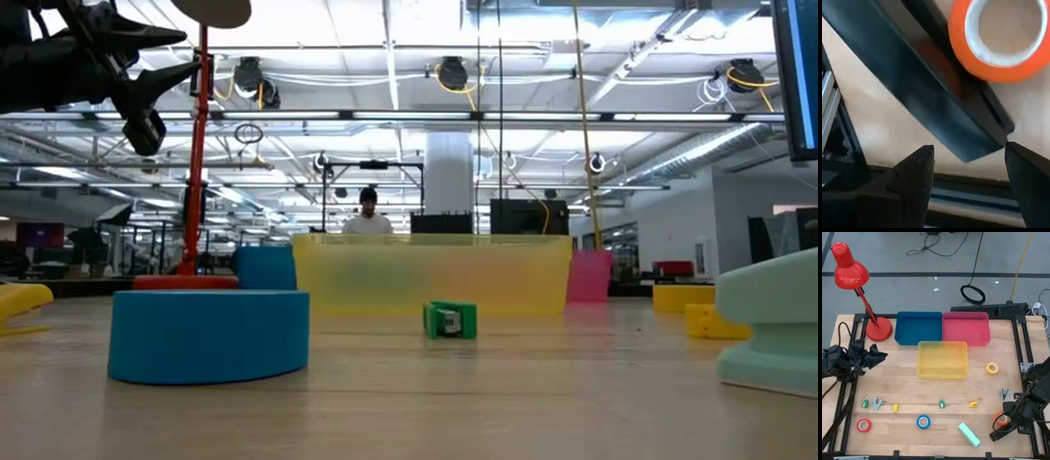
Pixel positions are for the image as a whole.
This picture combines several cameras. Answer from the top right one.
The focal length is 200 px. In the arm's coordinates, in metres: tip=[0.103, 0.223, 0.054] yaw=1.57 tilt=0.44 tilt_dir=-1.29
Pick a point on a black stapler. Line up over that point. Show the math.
Black stapler: at (917, 72)
Spot straight below the gripper: (977, 136)
Error right in the picture ≈ -0.033 m
Error up in the picture ≈ 0.037 m
Picture right, in the arm's axes = (cos(yaw), sin(yaw)) = (cos(1.57), sin(1.57)) = (0.001, 1.000)
Picture up, in the arm's axes = (-sin(yaw), cos(yaw)) = (-1.000, 0.001)
Move = error right · picture right + error up · picture up = -0.033 · (0.001, 1.000) + 0.037 · (-1.000, 0.001) = (-0.037, -0.033) m
Goal = tip + move = (0.103, 0.223) + (-0.037, -0.033) = (0.066, 0.190) m
Distance to move = √((-0.037)² + (-0.033)²) = 0.050 m
Lined up before the move (within 0.02 m)? 0.050 ≥ 0.02, so no
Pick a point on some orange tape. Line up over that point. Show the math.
Orange tape: at (1010, 38)
Spot straight below the gripper: (977, 136)
Error right in the picture ≈ 0.006 m
Error up in the picture ≈ 0.051 m
Picture right, in the arm's axes = (cos(yaw), sin(yaw)) = (cos(1.57), sin(1.57)) = (0.001, 1.000)
Picture up, in the arm's axes = (-sin(yaw), cos(yaw)) = (-1.000, 0.001)
Move = error right · picture right + error up · picture up = 0.006 · (0.001, 1.000) + 0.051 · (-1.000, 0.001) = (-0.051, 0.006) m
Goal = tip + move = (0.103, 0.223) + (-0.051, 0.006) = (0.052, 0.229) m
Distance to move = √((-0.051)² + 0.006²) = 0.051 m
Lined up before the move (within 0.02 m)? 0.051 ≥ 0.02, so no
